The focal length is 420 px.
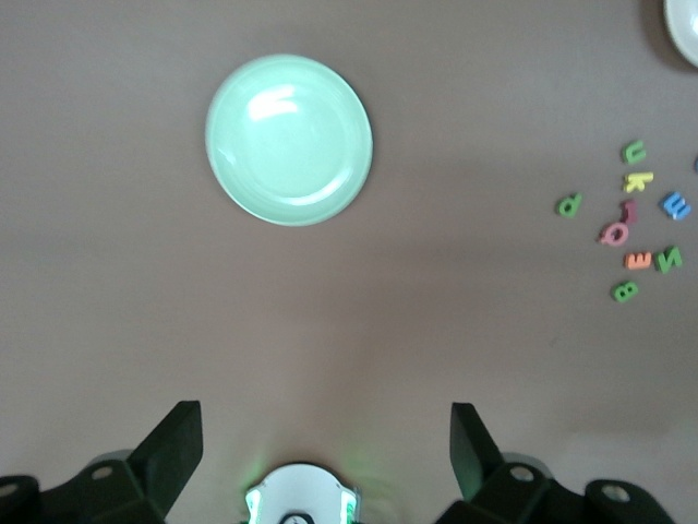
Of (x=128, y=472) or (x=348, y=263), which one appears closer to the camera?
(x=128, y=472)

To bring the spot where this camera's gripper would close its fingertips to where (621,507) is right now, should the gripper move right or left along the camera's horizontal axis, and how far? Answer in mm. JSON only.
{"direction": "right", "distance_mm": 68}

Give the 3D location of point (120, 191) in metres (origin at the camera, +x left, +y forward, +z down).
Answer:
(0.307, 0.556, -0.099)

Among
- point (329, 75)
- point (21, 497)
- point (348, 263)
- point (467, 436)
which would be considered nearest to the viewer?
point (21, 497)

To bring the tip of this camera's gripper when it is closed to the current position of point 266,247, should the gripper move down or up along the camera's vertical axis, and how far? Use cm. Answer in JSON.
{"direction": "up", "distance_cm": 8.9}

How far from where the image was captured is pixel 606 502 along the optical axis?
0.09 metres

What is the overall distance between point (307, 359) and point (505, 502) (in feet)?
1.89

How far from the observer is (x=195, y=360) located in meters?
0.65

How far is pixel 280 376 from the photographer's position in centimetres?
66.1

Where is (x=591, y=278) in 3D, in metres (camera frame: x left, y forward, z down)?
(-0.352, 0.618, 0.018)

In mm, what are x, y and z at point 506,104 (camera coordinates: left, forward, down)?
(-195, 533, -205)

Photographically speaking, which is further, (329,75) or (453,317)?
(453,317)

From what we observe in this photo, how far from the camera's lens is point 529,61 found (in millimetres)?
516

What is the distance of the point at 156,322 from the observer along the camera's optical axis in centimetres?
62.4

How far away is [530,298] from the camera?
24.66 inches

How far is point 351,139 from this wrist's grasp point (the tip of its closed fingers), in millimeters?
433

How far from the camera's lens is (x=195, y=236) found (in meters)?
0.58

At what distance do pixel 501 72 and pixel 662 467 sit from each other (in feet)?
2.43

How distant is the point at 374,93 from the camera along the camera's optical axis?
0.52m

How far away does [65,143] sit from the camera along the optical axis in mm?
534

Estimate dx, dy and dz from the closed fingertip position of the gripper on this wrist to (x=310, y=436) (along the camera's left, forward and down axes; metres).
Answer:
(0.060, 0.538, 0.220)

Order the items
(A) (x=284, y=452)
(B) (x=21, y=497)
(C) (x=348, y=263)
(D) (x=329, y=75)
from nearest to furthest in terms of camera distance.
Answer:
(B) (x=21, y=497) < (D) (x=329, y=75) < (C) (x=348, y=263) < (A) (x=284, y=452)

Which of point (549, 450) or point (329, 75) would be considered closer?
point (329, 75)

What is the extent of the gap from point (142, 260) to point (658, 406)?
2.791ft

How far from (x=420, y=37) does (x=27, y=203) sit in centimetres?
55.1

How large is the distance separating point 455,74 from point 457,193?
148 mm

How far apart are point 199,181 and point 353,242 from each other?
22.1cm
